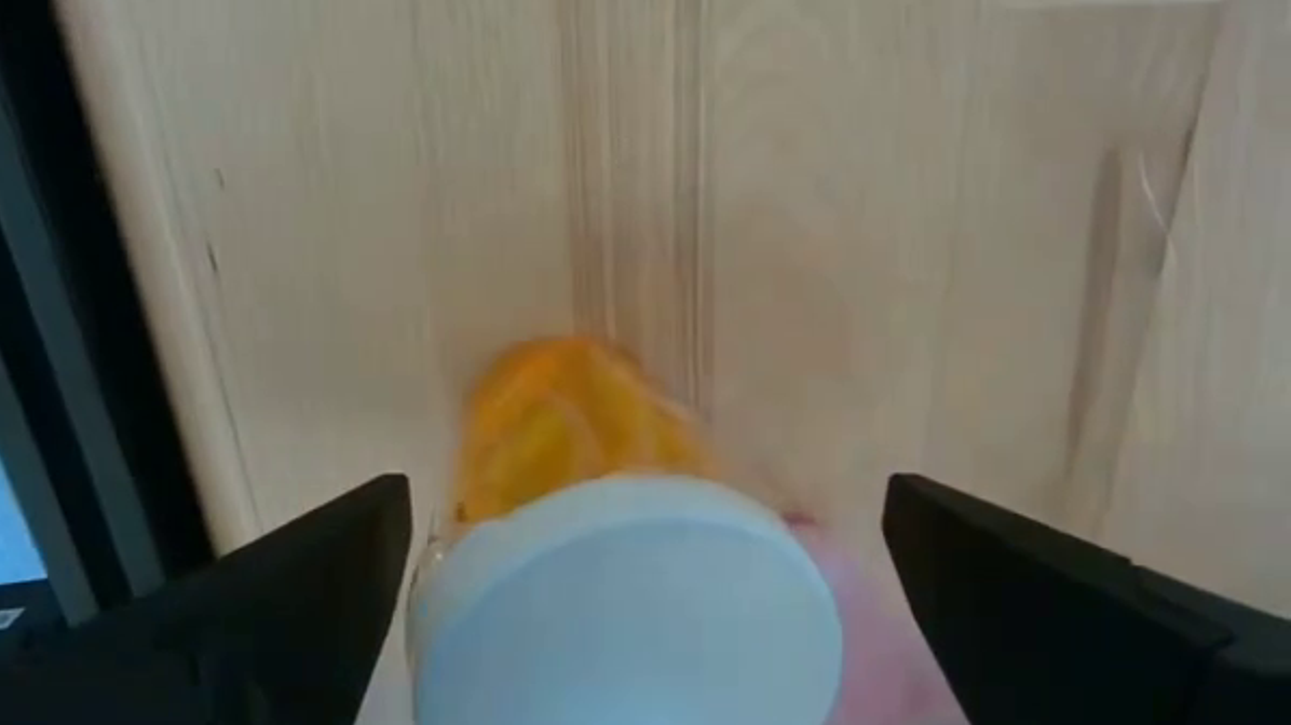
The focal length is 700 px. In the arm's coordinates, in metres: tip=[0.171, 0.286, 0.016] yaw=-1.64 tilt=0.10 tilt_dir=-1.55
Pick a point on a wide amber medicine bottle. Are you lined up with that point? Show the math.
Wide amber medicine bottle: at (612, 581)
Going straight down, the gripper lands at: (669, 497)
Gap right in the image ≈ -0.013 m
Gap up in the image ≈ 0.015 m (measured in the arm's xy plane; from this camera angle, the point appears below the landing spot)
Image right, in the arm's axes = (cos(yaw), sin(yaw)) = (cos(-1.64), sin(-1.64)) = (-0.069, -0.998)
Image up, in the arm's axes = (-sin(yaw), cos(yaw)) = (0.998, -0.069)
Move = gap right · image right + gap up · image up = -0.013 · (-0.069, -0.998) + 0.015 · (0.998, -0.069) = (0.016, 0.012) m
Target = tip + move = (0.171, 0.286) + (0.016, 0.012) = (0.187, 0.298) m
Length of the move = √(0.016² + 0.012²) = 0.02000 m
Lined up (within 0.02 m)? 0.02000 ≥ 0.02, so no
